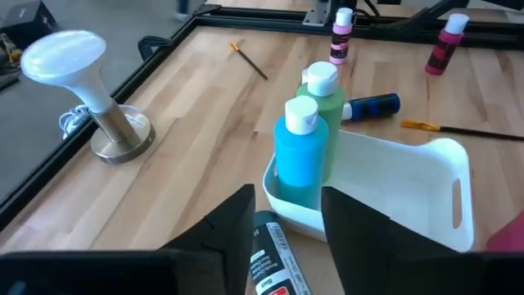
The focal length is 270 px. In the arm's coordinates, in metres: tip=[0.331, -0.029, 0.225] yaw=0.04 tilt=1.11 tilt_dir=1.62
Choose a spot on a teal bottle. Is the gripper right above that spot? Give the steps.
Teal bottle: pixel (300, 127)
Going straight down, the gripper lands: below the picture
Error right in the picture ≈ 0.019 m
Error up in the picture ≈ 0.105 m
Picture right, in the arm's axes = (cos(yaw), sin(yaw)) = (cos(0.04), sin(0.04)) = (0.999, 0.040)
Picture up, in the arm's axes = (-sin(yaw), cos(yaw)) = (-0.040, 0.999)
Move = error right * picture right + error up * picture up = 0.019 * (0.999, 0.040) + 0.105 * (-0.040, 0.999) = (0.015, 0.106) m
Goal = tip + move = (0.331, -0.029) + (0.015, 0.106) = (0.346, 0.077) m
Distance to move = sqrt(0.015^2 + 0.106^2) = 0.107 m
Lined up (within 0.02 m)? 0.107 >= 0.02, so no
